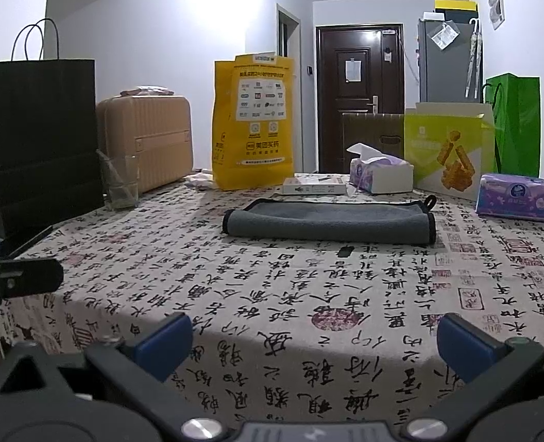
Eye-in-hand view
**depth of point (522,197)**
0.53m or so.

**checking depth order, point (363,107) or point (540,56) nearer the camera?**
Point (540,56) is closest.

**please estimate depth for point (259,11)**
Approximately 3.23m.

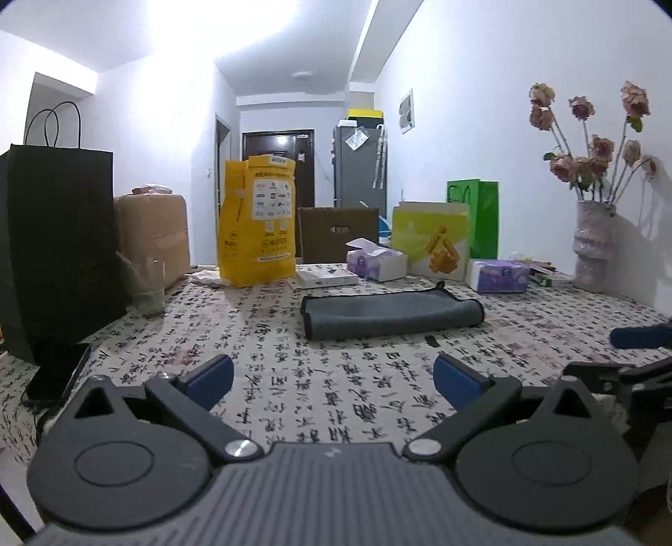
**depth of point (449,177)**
1.78m or so.

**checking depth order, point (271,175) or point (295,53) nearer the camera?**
Point (271,175) is closest.

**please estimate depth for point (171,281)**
Approximately 0.70m.

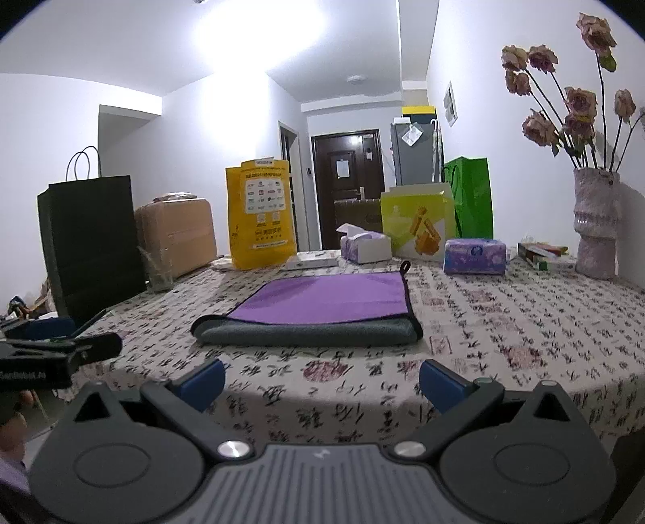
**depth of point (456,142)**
2.22m or so.

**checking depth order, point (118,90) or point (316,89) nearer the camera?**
Point (118,90) is closest.

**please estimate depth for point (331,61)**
Approximately 2.88m.

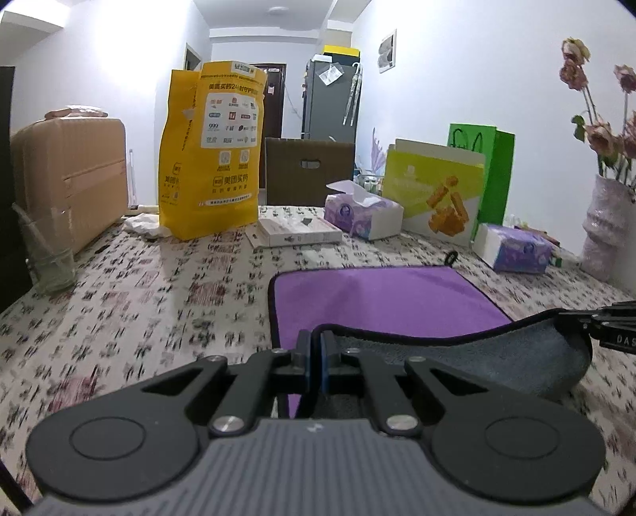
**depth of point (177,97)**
0.40m or so.

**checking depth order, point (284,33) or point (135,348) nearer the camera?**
Point (135,348) is closest.

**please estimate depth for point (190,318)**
Approximately 0.28m.

